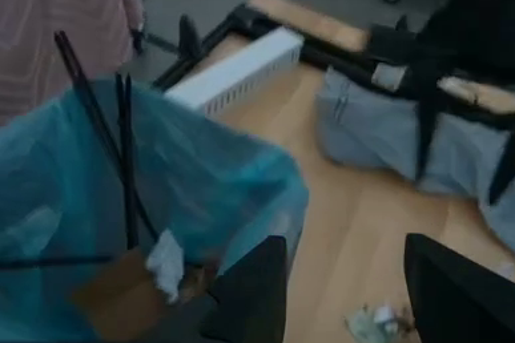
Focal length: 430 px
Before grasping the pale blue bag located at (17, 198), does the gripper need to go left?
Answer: Yes
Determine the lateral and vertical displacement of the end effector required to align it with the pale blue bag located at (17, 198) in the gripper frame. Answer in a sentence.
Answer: To center the pale blue bag located at (17, 198) on the tool axis, the gripper moves 0.210 m left and 0.057 m down.
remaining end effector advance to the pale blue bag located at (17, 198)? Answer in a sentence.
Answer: The approach depth from the fingertips to the pale blue bag located at (17, 198) is about 0.170 m.
